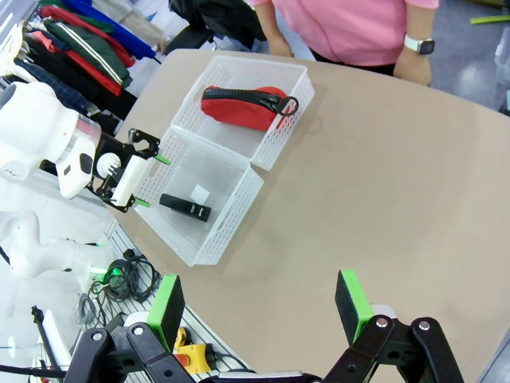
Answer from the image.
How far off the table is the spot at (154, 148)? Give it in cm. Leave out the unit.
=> 16.8
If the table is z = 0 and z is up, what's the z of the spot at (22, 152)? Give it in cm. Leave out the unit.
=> 38.7
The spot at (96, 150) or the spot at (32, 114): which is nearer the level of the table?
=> spot at (96, 150)
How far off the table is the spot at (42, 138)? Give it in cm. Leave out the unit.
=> 37.0
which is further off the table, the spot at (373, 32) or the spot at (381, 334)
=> spot at (381, 334)
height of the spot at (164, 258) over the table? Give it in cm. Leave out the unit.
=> 0.0
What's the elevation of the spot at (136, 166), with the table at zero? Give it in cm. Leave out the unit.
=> 24.4
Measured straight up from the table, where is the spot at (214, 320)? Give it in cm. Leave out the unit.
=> 0.0
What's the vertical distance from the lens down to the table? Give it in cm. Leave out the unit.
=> 45.2
